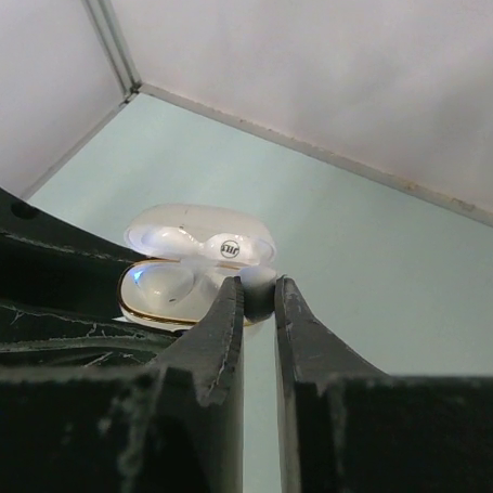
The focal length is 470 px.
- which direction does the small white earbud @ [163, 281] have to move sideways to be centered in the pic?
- right
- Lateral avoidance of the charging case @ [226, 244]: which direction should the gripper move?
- right
